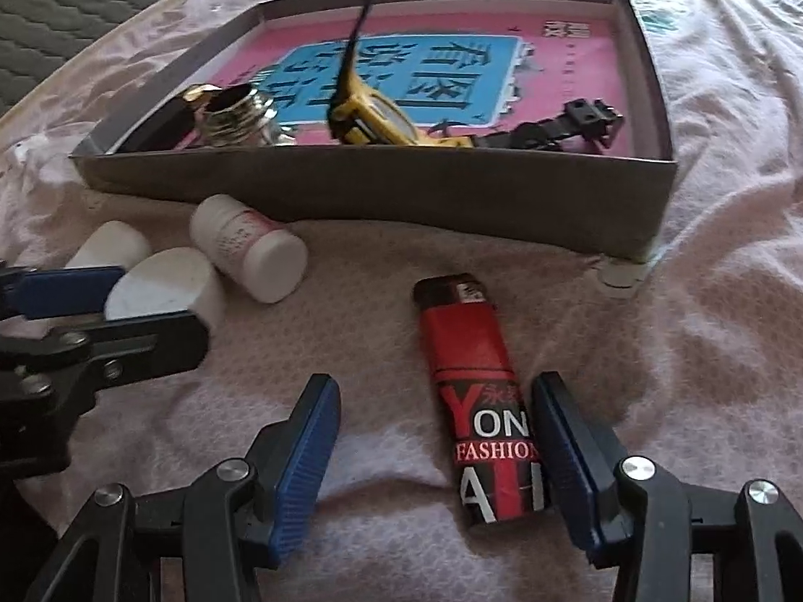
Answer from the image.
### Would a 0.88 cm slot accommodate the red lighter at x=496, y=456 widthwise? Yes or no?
no

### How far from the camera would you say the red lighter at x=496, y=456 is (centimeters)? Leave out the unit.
10.0

